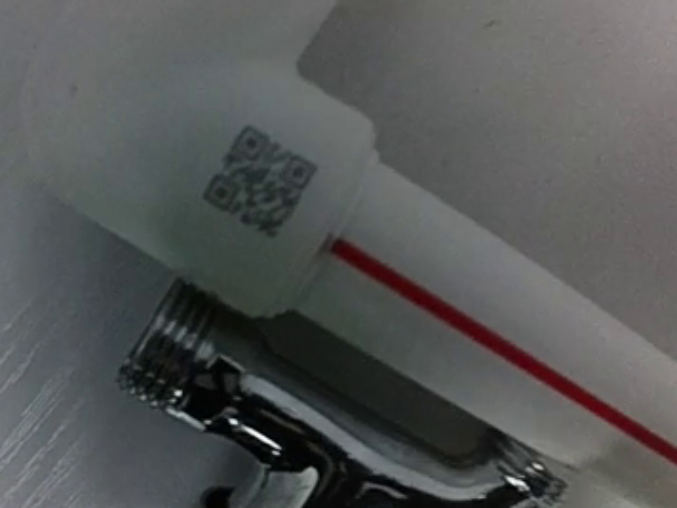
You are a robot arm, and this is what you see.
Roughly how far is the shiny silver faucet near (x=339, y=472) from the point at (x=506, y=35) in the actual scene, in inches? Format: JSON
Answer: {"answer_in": 3.2}
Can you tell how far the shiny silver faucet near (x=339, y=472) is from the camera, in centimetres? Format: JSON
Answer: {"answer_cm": 10.0}
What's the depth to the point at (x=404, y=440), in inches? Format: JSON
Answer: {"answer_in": 4.1}
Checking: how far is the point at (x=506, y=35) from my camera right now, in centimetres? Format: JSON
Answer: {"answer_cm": 11.3}
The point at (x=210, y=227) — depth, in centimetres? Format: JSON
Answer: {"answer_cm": 8.2}
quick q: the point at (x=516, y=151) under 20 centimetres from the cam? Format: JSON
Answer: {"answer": true}
